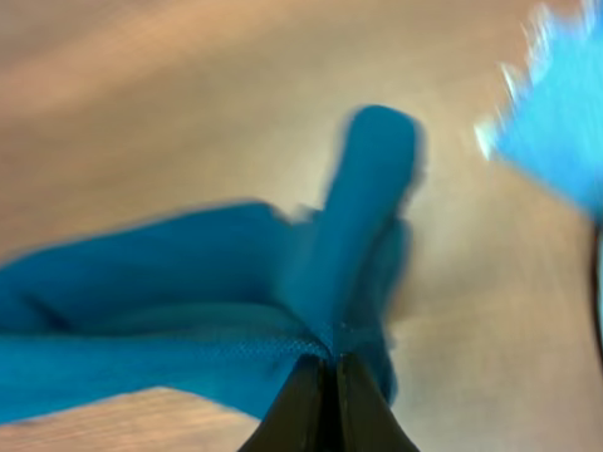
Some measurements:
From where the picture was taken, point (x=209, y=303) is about 38.4 centimeters away.
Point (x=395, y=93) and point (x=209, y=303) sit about 25.6 centimeters from each other.
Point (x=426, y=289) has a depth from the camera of 34.3 centimeters.
